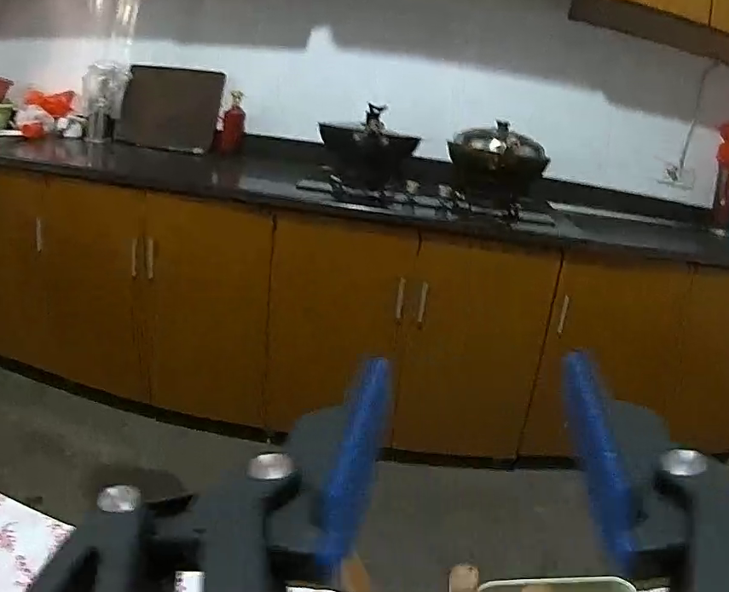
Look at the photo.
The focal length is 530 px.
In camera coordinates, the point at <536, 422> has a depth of 145 cm.
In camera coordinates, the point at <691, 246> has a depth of 134 cm.
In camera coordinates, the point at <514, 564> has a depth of 113 cm.
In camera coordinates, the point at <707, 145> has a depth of 166 cm.
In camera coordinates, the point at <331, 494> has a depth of 8 cm.
